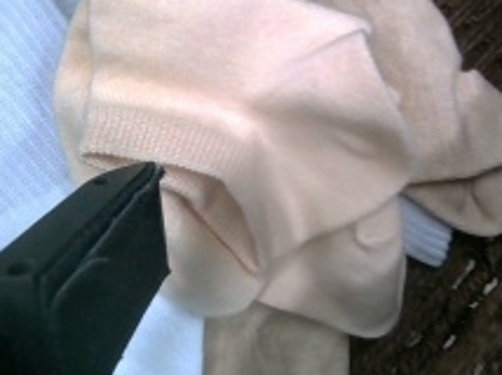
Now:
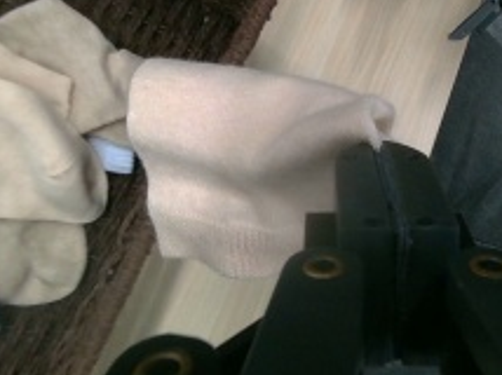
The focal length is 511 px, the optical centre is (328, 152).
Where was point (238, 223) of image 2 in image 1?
out of view
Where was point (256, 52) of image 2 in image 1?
out of view
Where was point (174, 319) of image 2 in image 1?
out of view
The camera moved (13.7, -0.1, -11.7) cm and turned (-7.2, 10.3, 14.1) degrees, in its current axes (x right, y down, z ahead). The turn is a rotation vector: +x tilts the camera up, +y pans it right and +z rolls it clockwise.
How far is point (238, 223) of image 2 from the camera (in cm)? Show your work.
In image 1: out of view, so can't triangulate
Estimated depth ≈ 16.1 cm
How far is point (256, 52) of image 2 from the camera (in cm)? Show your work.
In image 1: out of view, so can't triangulate
Estimated depth ≈ 37.6 cm
